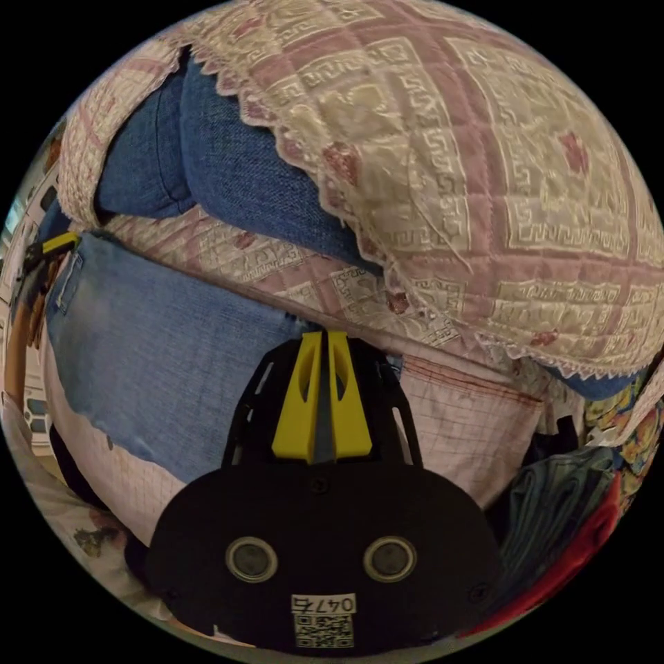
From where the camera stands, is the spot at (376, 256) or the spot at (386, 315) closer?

Pretty sure it's the spot at (376, 256).

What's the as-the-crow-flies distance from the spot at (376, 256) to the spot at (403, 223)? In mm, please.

I get 40 mm.

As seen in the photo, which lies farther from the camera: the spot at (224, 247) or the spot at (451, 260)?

The spot at (224, 247) is the farther one.

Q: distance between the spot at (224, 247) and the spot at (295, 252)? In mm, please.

About 118 mm.

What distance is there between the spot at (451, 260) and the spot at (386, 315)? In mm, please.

Somewhere around 134 mm.

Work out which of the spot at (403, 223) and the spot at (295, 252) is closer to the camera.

The spot at (403, 223) is nearer.

